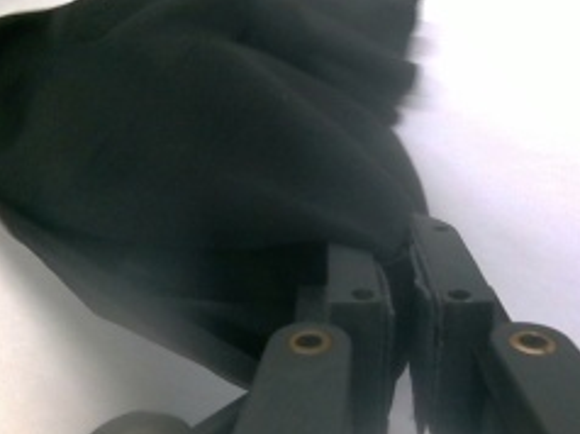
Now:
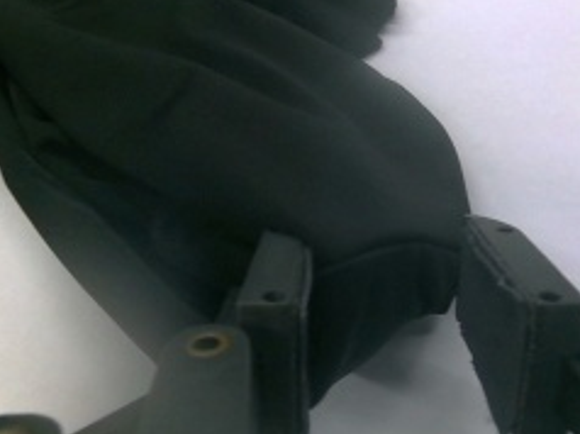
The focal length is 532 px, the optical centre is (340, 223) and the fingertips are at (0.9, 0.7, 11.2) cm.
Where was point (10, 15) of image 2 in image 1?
[43, 78]
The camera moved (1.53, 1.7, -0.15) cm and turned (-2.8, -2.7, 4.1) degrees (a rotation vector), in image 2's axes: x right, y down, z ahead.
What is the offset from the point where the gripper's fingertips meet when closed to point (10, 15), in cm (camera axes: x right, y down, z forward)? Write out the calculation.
In image 1: (43, 78)
Lens distortion: small
With the camera's turn undone = (43, 78) rotated by (2.8, 2.7, -4.1) degrees = (61, 74)
Shift in y = 74 - 15 = 59 px
Pixels from centre = 74 - 223 = -149 px
Depth = (focal length × move down - pixels from centre × move ahead) / shift = (532 × 1.7 - (-149) × (-0.15)) / 59 = (904.4 - 22.35) / 59 = 882.05 / 59 = 14.9 cm
Right of the camera = (x - centre x) × depth / focal length = (10 - 340) × 14.9 / 532 = -9.2 cm
Down from the camera = (y - centre y) × depth / focal length = (15 - 223) × 14.9 / 532 = -5.8 cm
From the fingertips = (right, down, depth) - fingertips = (-9.2, -5.8, 14.9) - (0.9, 0.7, 11.2) = (-10.1, -6.5, 3.7) cm
Between the fingers? no
